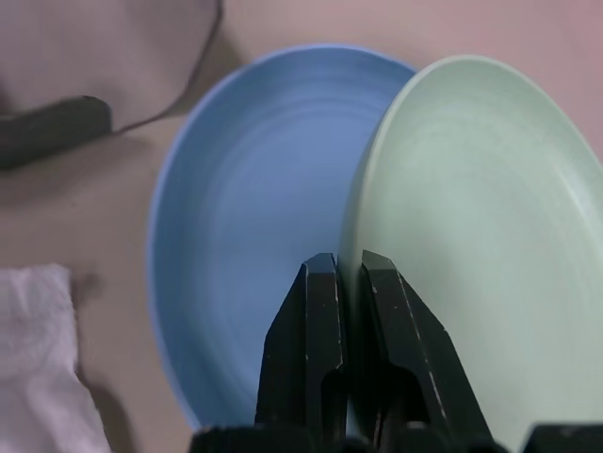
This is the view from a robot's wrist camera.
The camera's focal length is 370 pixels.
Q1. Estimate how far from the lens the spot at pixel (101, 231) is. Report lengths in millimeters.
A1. 134 mm

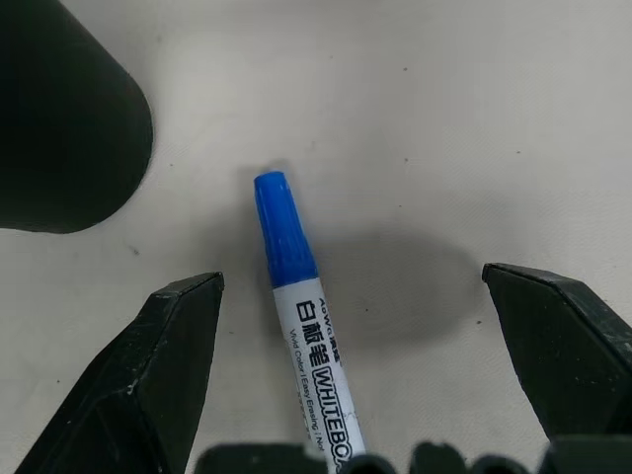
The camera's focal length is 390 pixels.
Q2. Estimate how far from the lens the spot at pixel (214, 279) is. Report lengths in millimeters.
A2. 94 mm

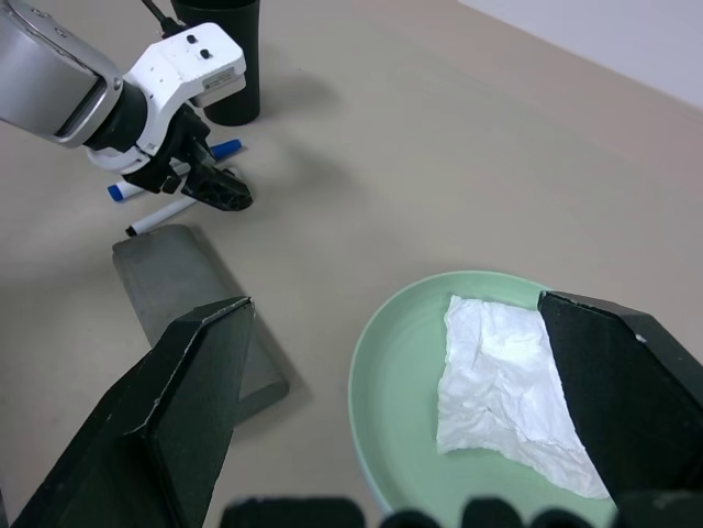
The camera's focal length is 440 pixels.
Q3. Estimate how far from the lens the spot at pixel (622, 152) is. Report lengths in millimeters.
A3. 462 mm

